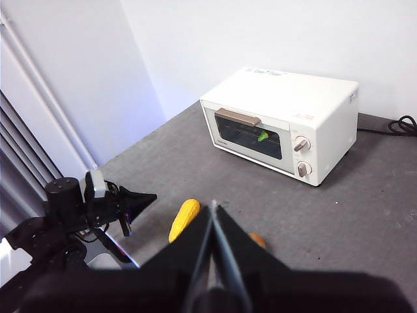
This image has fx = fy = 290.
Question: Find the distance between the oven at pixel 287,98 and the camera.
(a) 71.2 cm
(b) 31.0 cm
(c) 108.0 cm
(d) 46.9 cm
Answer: (a) 71.2 cm

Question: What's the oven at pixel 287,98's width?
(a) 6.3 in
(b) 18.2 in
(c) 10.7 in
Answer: (c) 10.7 in

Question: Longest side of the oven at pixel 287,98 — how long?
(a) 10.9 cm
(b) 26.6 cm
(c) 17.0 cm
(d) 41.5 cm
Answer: (d) 41.5 cm

